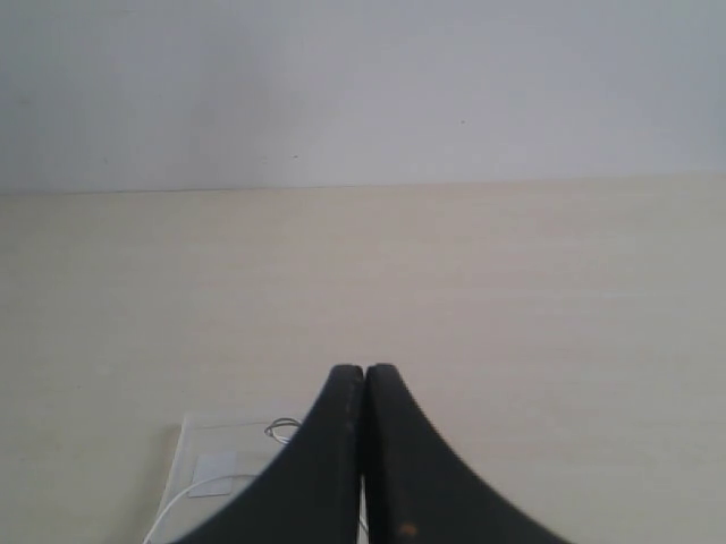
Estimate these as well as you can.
- in the picture how much farther away the point at 324,364 is than the point at 632,448
a) 3 inches b) 6 inches c) 21 inches d) 11 inches
- a) 3 inches
- Pick the nearer of the point at 649,448 and the point at 225,40.
a) the point at 225,40 b) the point at 649,448
- b) the point at 649,448
- How far does the point at 647,52 lie from the point of view of this shot?
a) 24 inches b) 14 inches
- a) 24 inches
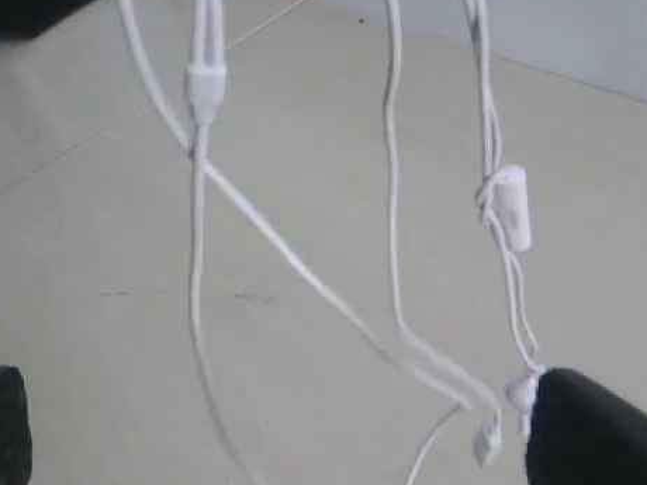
- in the picture how much farther away the point at 111,280 is than the point at 516,277
a) 9 inches b) 14 inches c) 6 inches d) 4 inches
- d) 4 inches
- Pick the nearer of the point at 535,87 and the point at 421,338.
a) the point at 535,87 b) the point at 421,338
- b) the point at 421,338
- How far does the point at 68,277 lie from the point of view of this shot?
a) 13 inches b) 92 inches c) 48 inches d) 25 inches
- d) 25 inches
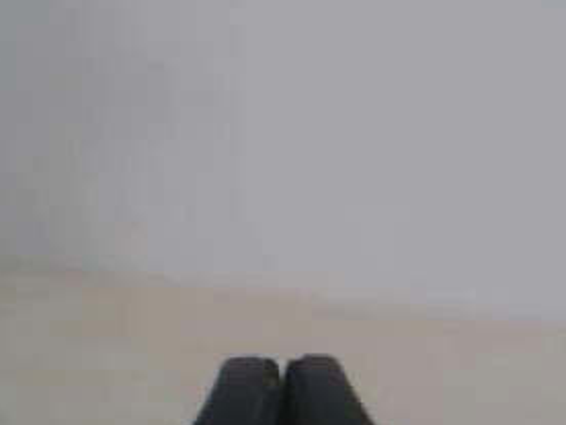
- How far does the point at 318,17 lie from the point of view of this shot?
a) 52 inches b) 26 inches
- b) 26 inches
